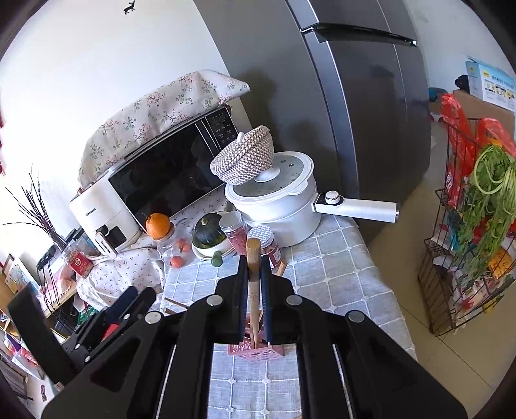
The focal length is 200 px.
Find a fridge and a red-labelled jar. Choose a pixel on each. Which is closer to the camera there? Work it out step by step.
Fridge: pixel (334, 73), depth ≈ 35.6 cm
Red-labelled jar: pixel (232, 223), depth ≈ 46.6 cm
Comparison: 35.6 < 46.6
Closer: fridge
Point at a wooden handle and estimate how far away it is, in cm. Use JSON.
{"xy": [253, 245], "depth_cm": 12.5}
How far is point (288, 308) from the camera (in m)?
0.07
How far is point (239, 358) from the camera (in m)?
0.34
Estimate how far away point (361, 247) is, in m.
0.43
